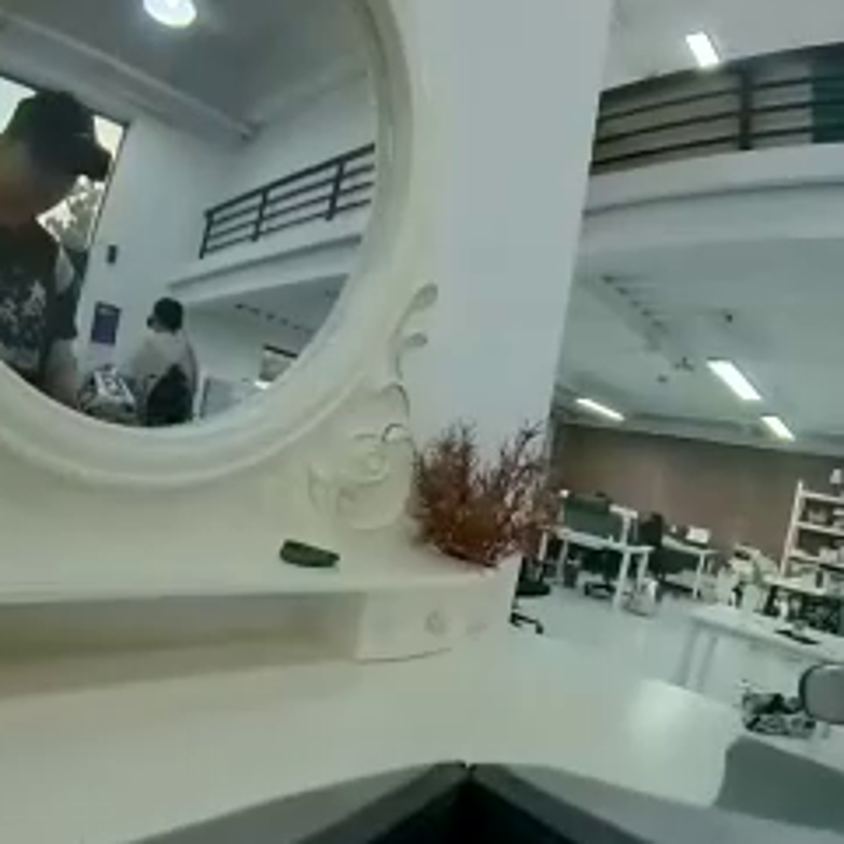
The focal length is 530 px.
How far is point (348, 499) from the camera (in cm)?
56.5
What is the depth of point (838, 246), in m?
2.029
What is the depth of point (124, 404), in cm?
39.2
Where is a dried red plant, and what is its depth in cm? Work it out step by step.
Location: (478, 506)
Opposite edges: (414, 495), (551, 495)
Size in the image = 551 - 414 = 137 px
Actual size ≈ 17.2 cm
Distance from the camera = focal length * actual size / size in the image = 530 * 17.2 / 137 = 66.5 cm
